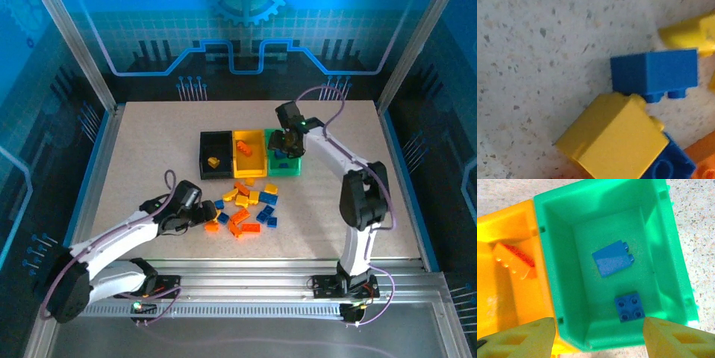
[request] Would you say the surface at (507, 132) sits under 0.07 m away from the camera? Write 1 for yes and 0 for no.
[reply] 0
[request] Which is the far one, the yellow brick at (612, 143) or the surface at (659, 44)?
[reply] The surface at (659, 44).
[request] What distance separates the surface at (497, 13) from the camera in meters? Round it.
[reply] 0.13 m.
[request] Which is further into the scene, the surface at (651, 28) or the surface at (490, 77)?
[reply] The surface at (651, 28).
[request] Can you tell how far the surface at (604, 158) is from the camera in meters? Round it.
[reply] 0.13 m.
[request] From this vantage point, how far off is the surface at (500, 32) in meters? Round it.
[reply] 0.13 m.
